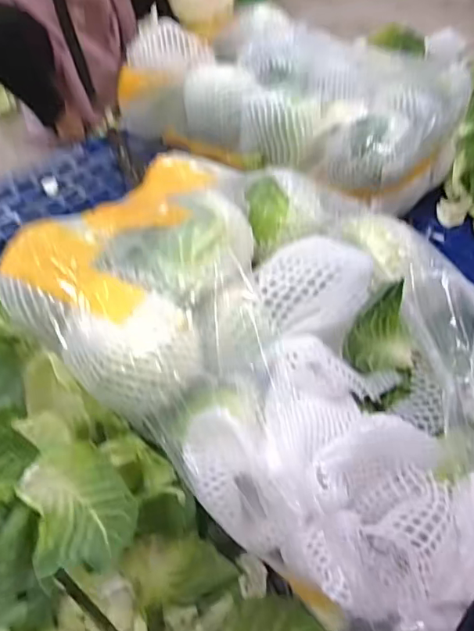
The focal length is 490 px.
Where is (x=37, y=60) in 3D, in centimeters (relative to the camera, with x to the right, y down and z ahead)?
(-47.3, -59.9, 125.5)

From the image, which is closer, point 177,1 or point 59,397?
point 59,397

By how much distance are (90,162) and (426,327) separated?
919mm

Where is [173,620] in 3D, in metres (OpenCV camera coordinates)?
(-0.081, 0.387, 0.593)

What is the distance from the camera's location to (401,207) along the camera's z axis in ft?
3.44

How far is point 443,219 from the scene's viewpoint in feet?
3.78

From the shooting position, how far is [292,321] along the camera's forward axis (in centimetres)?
62.5

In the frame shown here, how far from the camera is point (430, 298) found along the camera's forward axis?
0.66 metres

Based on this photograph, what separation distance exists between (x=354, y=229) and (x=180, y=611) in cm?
57.1

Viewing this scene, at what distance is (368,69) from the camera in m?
1.06

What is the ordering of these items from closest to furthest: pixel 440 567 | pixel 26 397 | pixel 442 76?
pixel 440 567 → pixel 26 397 → pixel 442 76

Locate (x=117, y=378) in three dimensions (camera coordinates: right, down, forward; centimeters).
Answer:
(-13.3, 7.3, 55.3)

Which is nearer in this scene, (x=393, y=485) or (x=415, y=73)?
(x=393, y=485)

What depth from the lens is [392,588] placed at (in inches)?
20.37

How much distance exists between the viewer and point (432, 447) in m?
0.57

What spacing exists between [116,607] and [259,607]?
0.17m

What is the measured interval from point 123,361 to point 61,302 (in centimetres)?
12.1

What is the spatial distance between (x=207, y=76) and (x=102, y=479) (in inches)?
32.07

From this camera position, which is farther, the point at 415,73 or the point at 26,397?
the point at 415,73

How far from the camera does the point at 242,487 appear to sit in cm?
53.5

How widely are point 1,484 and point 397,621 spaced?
0.46 metres

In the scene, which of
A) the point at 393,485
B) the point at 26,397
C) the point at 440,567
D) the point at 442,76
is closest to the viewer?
the point at 440,567

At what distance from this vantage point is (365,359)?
0.67 metres
